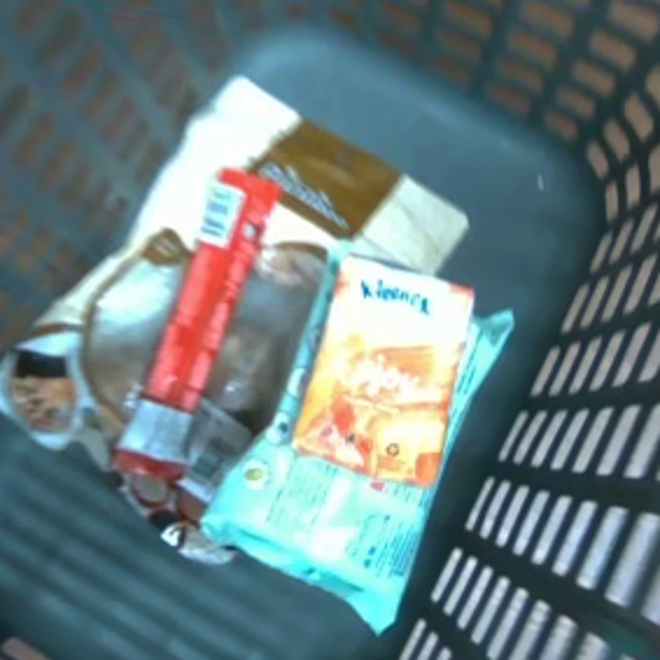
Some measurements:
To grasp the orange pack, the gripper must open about 5.0 cm.
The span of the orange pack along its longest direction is 7.5 cm.
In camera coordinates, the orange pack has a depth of 27.1 cm.
